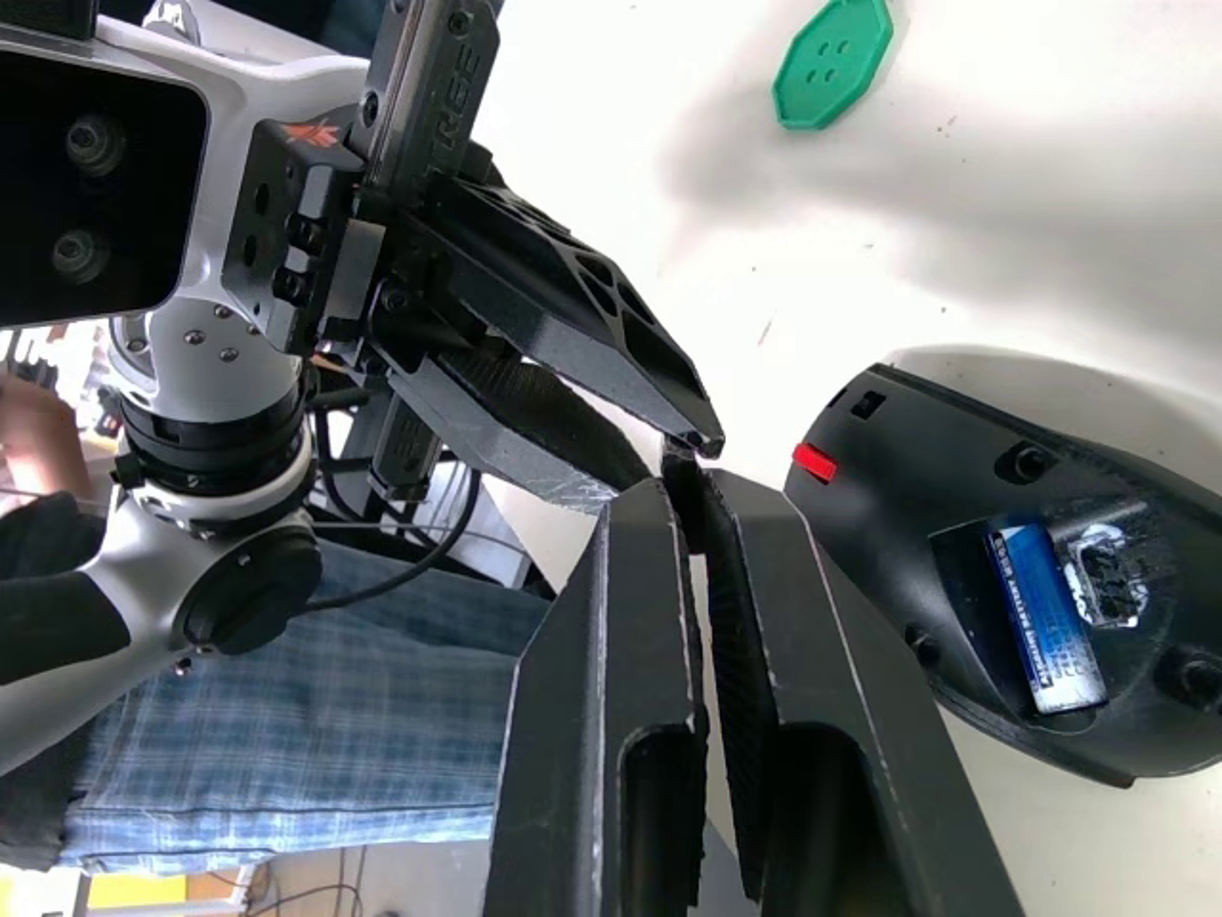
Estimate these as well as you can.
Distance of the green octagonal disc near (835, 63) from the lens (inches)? 9.6 inches
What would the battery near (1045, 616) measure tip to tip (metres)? 0.034 metres
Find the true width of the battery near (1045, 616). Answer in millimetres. 11 millimetres
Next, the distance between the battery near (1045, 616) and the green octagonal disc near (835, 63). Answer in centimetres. 19.0 centimetres
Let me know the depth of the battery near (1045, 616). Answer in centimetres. 13.8 centimetres
